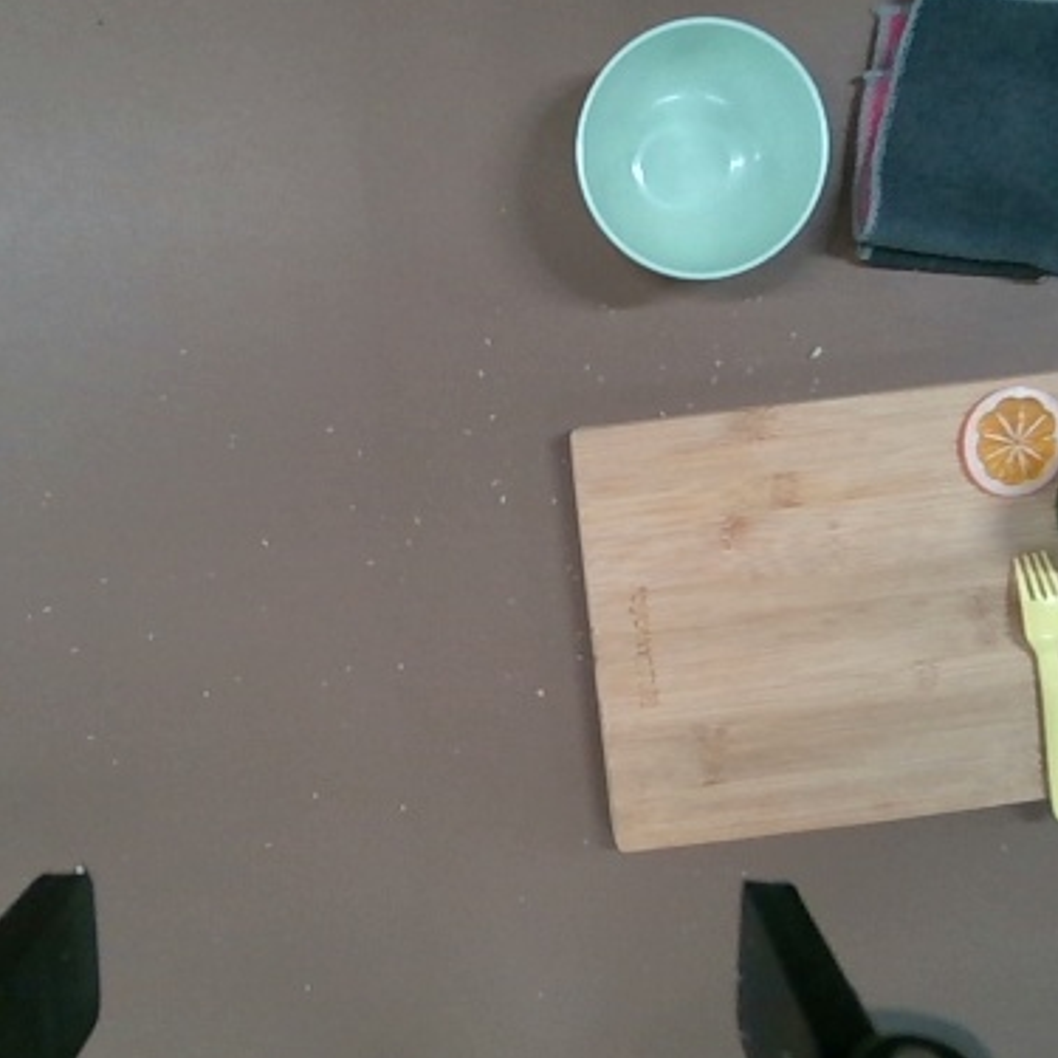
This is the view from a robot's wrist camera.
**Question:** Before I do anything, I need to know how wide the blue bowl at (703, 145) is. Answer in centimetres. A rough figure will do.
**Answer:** roughly 12 centimetres

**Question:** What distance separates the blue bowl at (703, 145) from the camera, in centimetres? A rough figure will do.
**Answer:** roughly 55 centimetres

